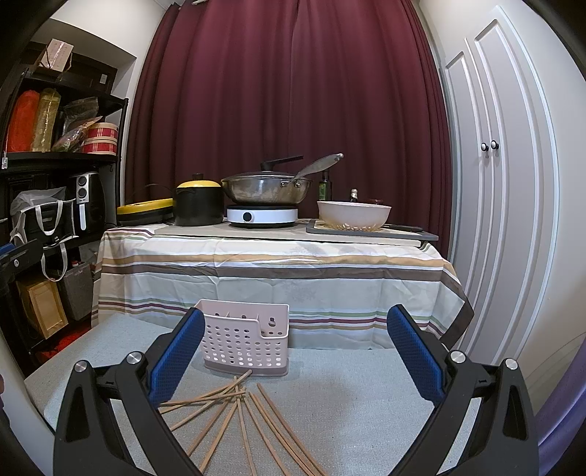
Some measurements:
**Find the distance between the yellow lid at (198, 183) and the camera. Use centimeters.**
The camera is 75 centimeters from the yellow lid at (198, 183).

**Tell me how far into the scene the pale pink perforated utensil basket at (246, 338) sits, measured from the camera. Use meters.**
Somewhere near 0.39 meters.

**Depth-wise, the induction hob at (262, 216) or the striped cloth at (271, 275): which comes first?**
Closer: the striped cloth

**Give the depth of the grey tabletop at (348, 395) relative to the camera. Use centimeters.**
It's about 35 centimeters away.

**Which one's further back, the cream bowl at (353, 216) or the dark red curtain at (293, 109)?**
The dark red curtain sits farther back.

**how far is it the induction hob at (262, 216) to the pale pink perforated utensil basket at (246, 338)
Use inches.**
15 inches or so.

